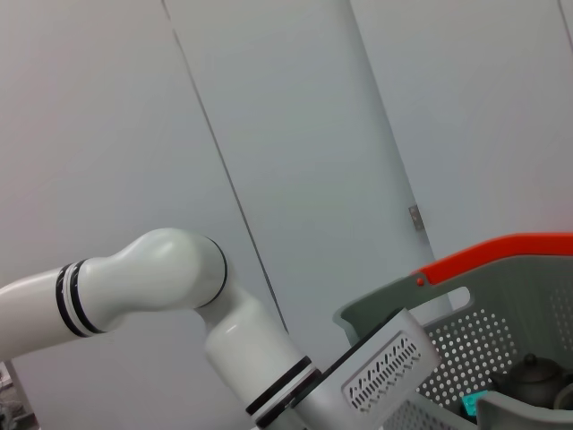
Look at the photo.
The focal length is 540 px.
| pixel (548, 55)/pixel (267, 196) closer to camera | pixel (548, 55) |
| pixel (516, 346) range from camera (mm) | 633 |
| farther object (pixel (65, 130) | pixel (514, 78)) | pixel (65, 130) |
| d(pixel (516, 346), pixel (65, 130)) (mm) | 646 |
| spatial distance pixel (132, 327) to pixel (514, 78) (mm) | 606 |
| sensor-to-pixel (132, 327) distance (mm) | 807 |
